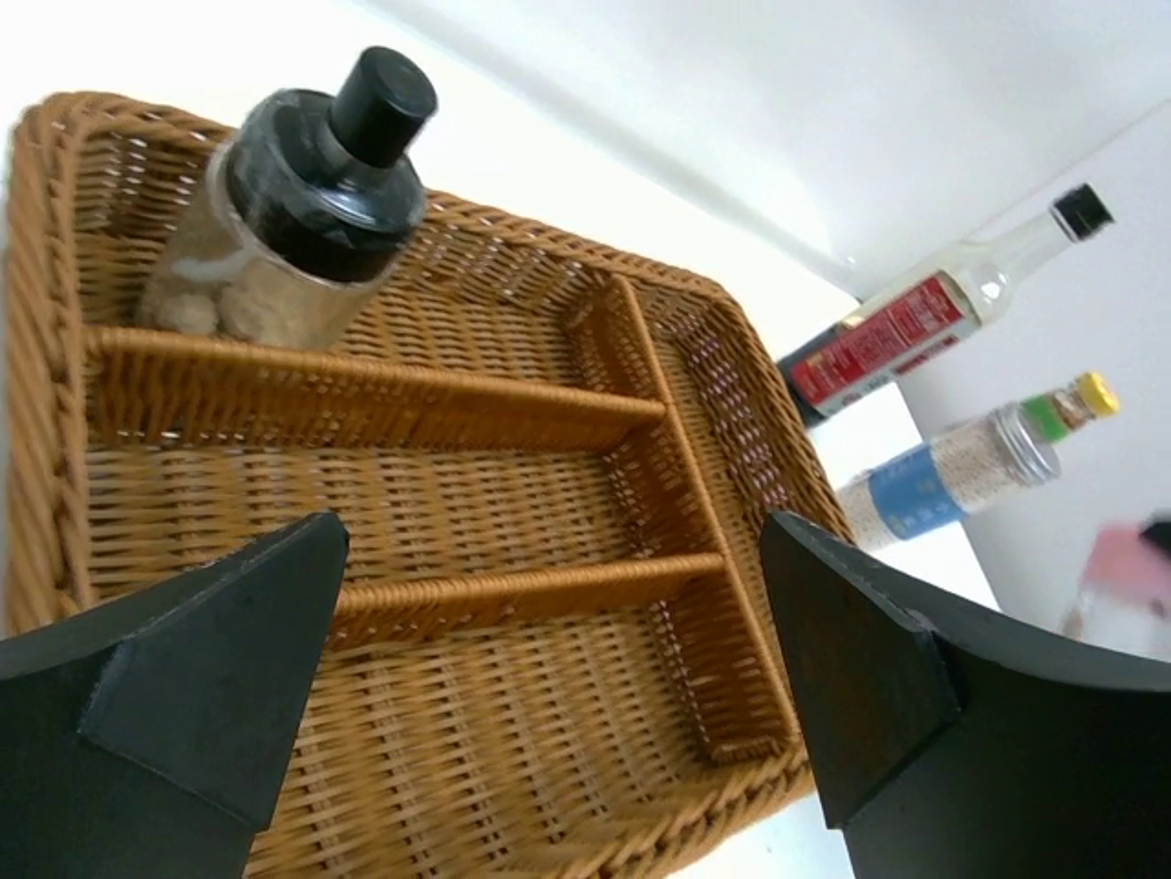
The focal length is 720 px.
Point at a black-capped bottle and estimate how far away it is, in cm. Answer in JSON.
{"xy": [299, 220], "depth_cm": 20.4}
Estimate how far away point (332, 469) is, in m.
0.289
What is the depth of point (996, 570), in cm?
75.1
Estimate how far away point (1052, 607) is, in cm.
70.7
